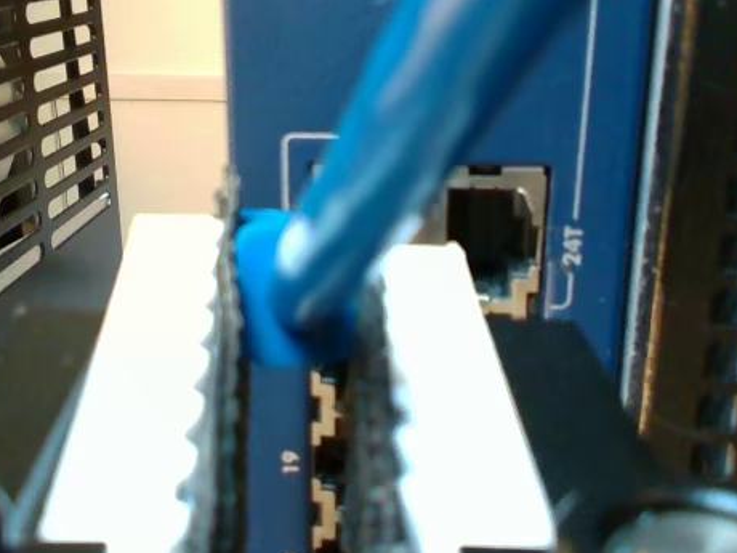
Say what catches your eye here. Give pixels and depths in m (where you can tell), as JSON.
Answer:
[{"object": "cable", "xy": [444, 72]}, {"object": "blue network switch", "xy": [284, 40], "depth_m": 0.110}]

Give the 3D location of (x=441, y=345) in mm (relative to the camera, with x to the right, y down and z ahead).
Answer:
(7, 6, 90)

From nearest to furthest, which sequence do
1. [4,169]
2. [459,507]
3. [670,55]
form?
1. [459,507]
2. [670,55]
3. [4,169]

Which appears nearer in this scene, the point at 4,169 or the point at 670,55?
the point at 670,55

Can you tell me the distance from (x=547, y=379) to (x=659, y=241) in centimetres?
2.7

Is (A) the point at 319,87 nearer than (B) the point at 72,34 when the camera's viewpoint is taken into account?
Yes

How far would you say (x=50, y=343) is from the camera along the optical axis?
0.087 meters

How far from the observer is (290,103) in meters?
0.113

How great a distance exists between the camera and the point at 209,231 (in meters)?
0.105

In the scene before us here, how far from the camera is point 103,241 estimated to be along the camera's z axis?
0.537 m

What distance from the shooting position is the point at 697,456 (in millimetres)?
111

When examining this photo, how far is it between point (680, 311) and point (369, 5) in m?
0.047

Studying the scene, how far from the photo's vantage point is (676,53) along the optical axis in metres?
0.099

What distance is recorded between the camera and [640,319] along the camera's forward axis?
11.0 centimetres

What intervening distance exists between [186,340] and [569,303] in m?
0.050

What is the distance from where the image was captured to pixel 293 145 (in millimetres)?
114

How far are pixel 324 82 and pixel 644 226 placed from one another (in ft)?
0.128

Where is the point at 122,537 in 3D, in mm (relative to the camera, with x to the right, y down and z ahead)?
(-17, 18, 66)
